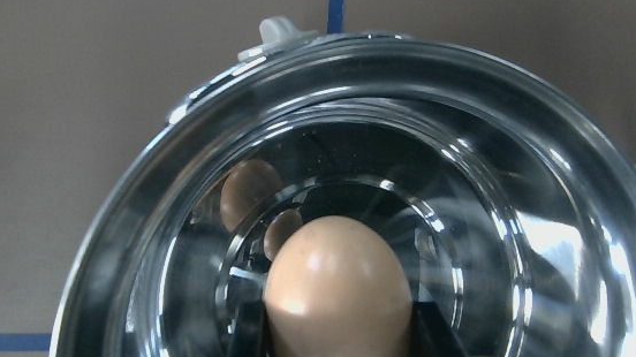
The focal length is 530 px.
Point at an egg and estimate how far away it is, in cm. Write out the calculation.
Pixel: (335, 296)
Opposite edges: (268, 326), (410, 308)
Size in pixels = sqrt((410 - 268)^2 + (326 - 308)^2) = 143 px
Real size ≈ 3.8 cm
Depth = focal length * real size / size in pixels = 530 * 3.8 / 143 = 14.1 cm
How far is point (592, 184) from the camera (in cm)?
18.0
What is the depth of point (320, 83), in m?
0.168
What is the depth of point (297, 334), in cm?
13.8
